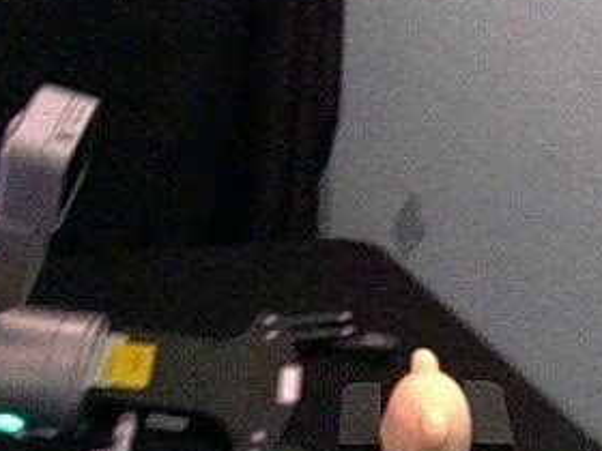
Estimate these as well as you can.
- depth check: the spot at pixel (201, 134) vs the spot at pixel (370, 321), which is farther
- the spot at pixel (201, 134)
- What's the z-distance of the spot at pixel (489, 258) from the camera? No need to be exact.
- 0.75 m
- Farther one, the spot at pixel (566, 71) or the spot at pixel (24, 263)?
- the spot at pixel (566, 71)
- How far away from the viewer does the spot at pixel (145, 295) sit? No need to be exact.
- 0.80 m
